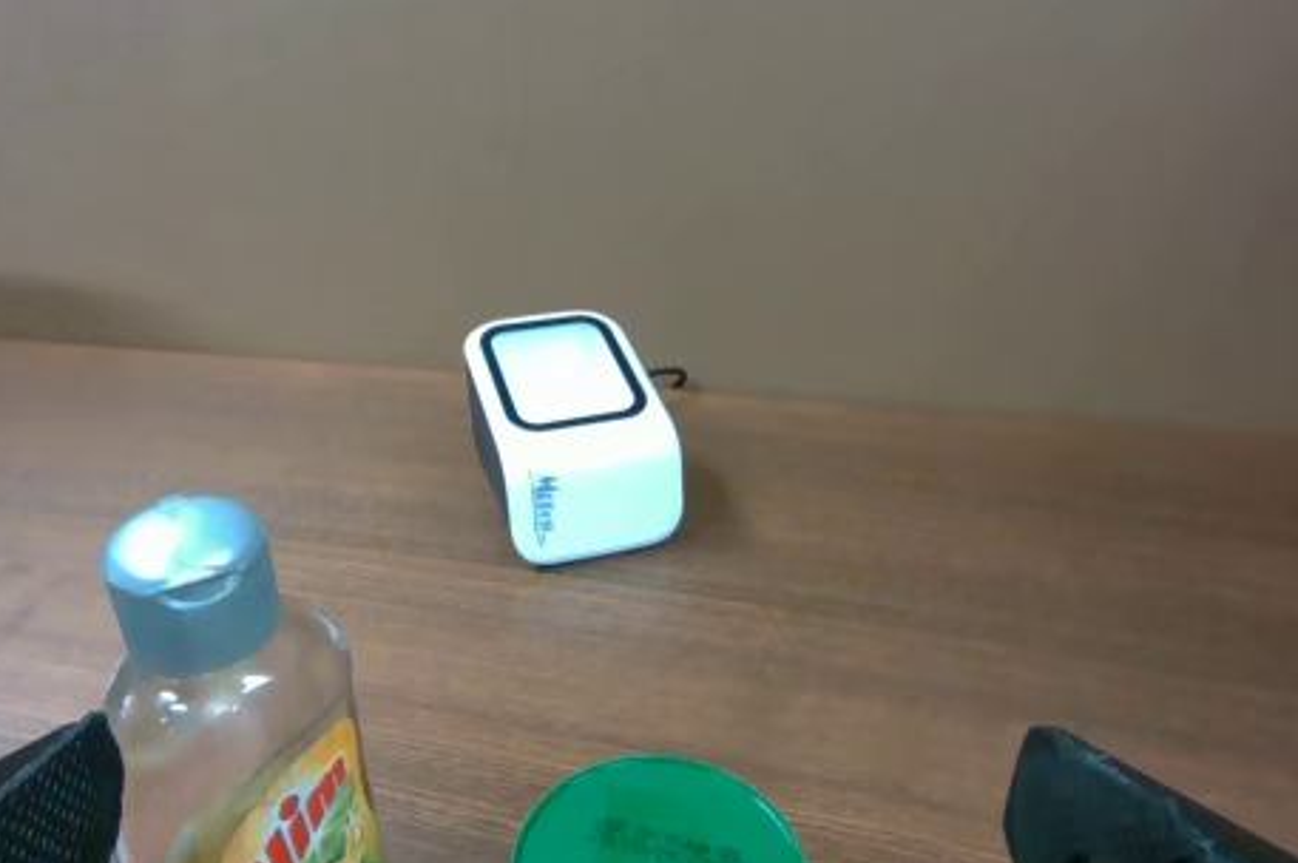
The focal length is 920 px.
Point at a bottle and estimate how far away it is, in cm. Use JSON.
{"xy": [248, 827], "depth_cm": 19.0}
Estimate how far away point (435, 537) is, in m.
0.482
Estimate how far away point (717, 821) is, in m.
0.211
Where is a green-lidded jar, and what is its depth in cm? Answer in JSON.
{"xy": [660, 858], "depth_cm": 20.3}
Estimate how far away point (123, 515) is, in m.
0.510
